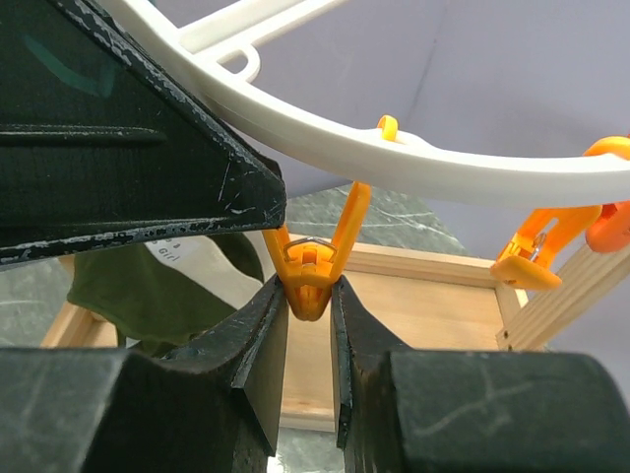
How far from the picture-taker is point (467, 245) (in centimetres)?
64.2

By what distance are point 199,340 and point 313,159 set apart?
0.053 metres

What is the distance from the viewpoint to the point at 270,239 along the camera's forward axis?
0.122 meters

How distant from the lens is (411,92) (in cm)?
65.8

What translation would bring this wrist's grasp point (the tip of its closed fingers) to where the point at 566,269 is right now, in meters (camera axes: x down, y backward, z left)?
(0.018, -0.256, -0.263)

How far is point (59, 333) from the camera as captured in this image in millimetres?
404

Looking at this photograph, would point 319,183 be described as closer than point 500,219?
No

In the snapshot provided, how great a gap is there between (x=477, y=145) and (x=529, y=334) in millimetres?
283

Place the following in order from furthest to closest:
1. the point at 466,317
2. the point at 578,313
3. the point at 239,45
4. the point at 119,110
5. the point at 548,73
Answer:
the point at 466,317 > the point at 548,73 > the point at 578,313 > the point at 239,45 > the point at 119,110

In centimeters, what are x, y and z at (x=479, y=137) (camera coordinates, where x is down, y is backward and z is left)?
(-14.5, -57.5, -23.5)

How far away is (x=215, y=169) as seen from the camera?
0.309 feet

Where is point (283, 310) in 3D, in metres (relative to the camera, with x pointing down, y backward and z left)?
(0.020, -0.104, 0.010)

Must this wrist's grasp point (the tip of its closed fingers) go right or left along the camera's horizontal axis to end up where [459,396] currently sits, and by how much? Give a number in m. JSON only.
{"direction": "right", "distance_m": 0.016}

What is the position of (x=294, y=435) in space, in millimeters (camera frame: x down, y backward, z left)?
(215, -413, 30)

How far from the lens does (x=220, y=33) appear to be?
0.380ft

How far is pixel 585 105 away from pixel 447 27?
245 mm

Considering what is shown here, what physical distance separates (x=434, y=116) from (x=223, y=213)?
61.9cm

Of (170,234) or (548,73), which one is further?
(548,73)

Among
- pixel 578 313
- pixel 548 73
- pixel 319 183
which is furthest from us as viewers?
pixel 319 183

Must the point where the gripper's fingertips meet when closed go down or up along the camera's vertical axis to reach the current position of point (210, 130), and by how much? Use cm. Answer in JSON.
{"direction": "up", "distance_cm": 4.3}

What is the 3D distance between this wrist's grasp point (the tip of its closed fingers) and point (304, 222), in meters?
0.484

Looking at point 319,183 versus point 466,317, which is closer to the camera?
point 466,317

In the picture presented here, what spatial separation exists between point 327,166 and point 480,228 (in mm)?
565

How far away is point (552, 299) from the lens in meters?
0.422

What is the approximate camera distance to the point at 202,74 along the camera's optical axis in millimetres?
109

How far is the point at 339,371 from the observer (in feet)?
0.107

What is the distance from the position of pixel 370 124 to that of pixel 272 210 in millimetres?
598
